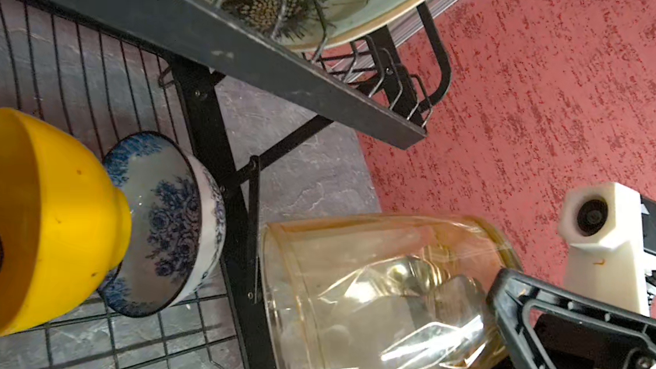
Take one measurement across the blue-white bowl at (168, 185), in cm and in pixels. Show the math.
Physical size ≈ 11.3 cm
Edges: (160, 310), (166, 137)
Size in pixels = √((166 - 160)² + (310 - 137)²) = 173 px
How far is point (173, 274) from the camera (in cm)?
29.8
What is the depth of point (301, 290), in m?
0.12
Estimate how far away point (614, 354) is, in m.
0.16
